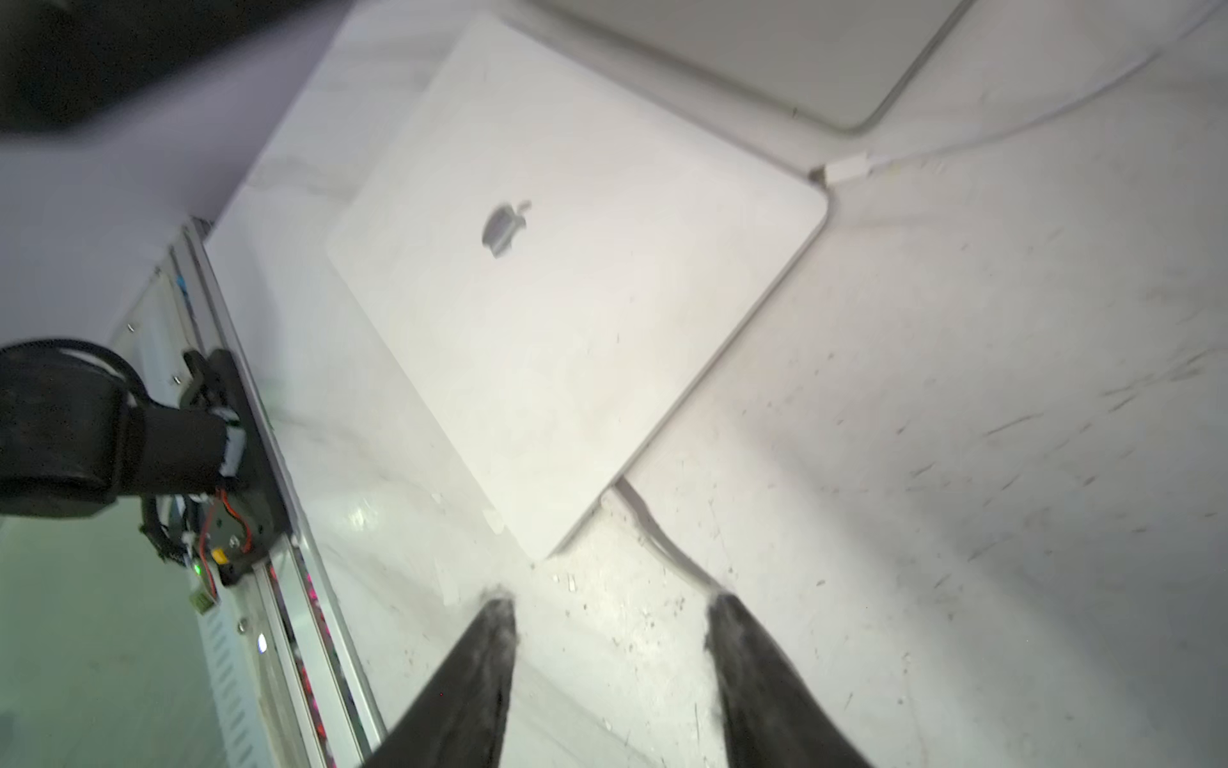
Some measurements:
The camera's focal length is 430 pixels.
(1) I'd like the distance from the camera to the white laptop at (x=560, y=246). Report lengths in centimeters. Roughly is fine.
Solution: 26 cm
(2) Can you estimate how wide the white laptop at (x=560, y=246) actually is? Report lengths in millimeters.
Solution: 220 mm
